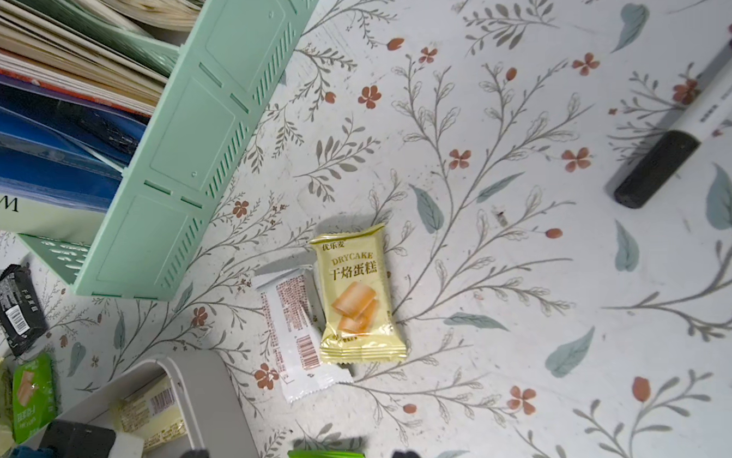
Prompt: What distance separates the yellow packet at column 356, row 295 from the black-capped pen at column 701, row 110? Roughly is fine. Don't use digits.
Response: twenty centimetres

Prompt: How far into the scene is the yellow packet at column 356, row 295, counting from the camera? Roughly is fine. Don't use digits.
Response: twenty-four centimetres

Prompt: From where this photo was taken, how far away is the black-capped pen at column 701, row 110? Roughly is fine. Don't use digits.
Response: twenty-two centimetres

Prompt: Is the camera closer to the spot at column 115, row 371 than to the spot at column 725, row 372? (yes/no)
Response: no

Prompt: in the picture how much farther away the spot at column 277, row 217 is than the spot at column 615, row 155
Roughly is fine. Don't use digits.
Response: five centimetres

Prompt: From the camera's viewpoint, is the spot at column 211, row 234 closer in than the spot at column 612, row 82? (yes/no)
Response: no

